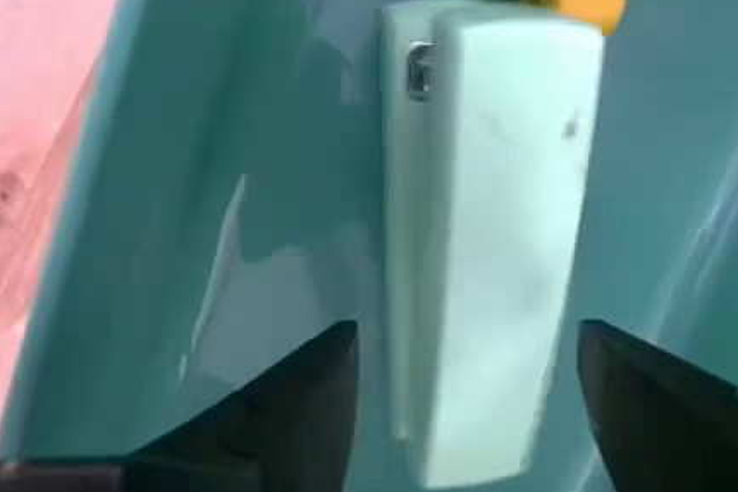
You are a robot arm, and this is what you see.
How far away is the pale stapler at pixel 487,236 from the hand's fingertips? Looks like 0.022 meters.
